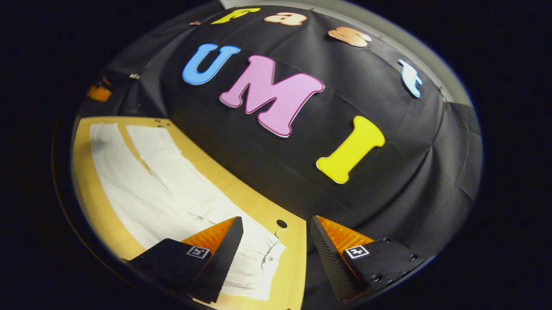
Of the two, the surface at (344, 90) and the surface at (196, 159), the one nearest the camera is the surface at (344, 90).
The estimated depth of the surface at (337, 192) from the camera is 51 cm.
The z-distance from the camera to the surface at (183, 71) is 46 cm.
The surface at (391, 172) has a depth from the camera of 44 cm.
